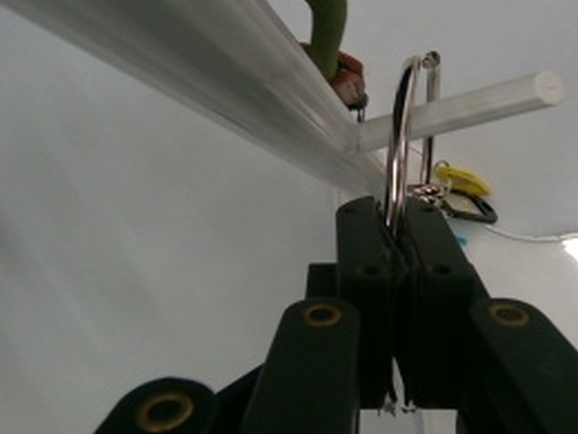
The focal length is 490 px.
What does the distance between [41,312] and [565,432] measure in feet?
1.129

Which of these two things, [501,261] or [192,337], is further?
[192,337]

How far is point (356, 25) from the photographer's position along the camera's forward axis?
27.0 centimetres

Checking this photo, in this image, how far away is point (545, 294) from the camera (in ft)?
0.725

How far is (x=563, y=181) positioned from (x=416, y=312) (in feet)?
0.626

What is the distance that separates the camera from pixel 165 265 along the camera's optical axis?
0.303 meters

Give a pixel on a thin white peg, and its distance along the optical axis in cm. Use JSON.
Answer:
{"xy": [483, 101], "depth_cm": 9.4}

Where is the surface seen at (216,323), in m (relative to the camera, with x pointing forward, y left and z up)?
(0.288, 0.041, -0.062)

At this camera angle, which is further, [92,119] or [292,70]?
[92,119]

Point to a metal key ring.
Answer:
(403, 127)

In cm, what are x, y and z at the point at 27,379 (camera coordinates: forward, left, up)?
(33.3, 16.7, -10.5)

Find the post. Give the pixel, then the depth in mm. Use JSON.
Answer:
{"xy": [130, 45], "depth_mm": 57}

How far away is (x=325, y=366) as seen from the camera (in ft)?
0.200

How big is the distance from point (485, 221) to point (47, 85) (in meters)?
0.297

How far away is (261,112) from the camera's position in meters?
0.084

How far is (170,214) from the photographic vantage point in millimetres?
304

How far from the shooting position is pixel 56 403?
324mm

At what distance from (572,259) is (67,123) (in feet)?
1.034

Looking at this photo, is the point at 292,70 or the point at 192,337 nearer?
the point at 292,70

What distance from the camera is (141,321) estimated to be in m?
0.306

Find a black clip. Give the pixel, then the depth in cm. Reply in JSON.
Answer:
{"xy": [483, 210], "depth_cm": 23.6}
